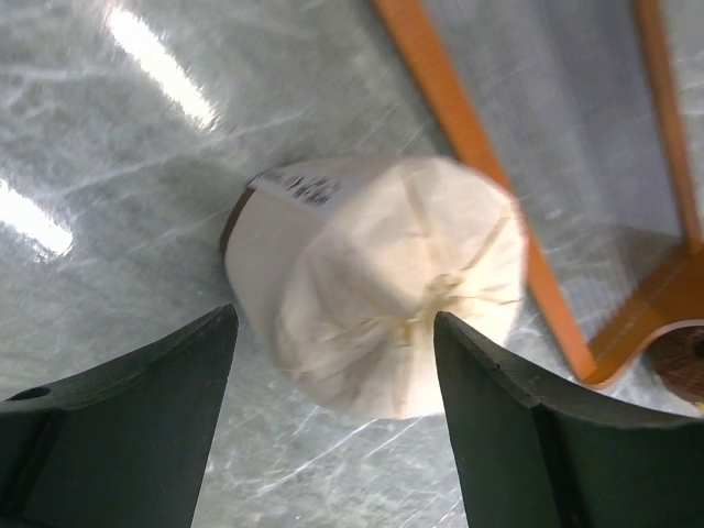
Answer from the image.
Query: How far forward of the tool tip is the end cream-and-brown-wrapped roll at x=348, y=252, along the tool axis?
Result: The end cream-and-brown-wrapped roll at x=348, y=252 is 1.3 cm ahead.
